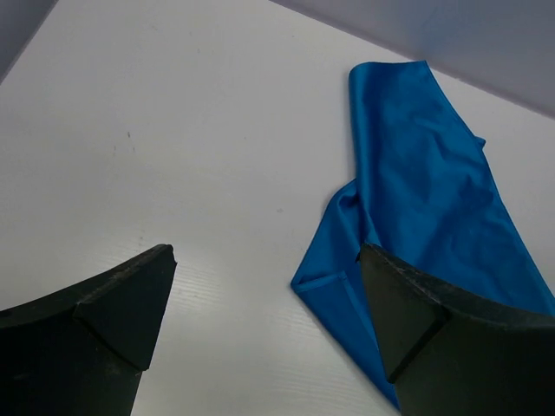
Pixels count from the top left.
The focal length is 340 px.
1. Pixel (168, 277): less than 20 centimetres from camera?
Yep.
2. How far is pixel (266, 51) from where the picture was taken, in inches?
Roughly 19.1 inches.
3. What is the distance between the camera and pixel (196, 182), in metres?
Roughly 0.401 metres.
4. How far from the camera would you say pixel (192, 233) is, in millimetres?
Roughly 382 millimetres.
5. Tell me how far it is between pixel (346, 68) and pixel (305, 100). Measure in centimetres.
Roughly 9.6 centimetres.
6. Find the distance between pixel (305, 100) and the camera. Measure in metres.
Roughly 0.475 metres.
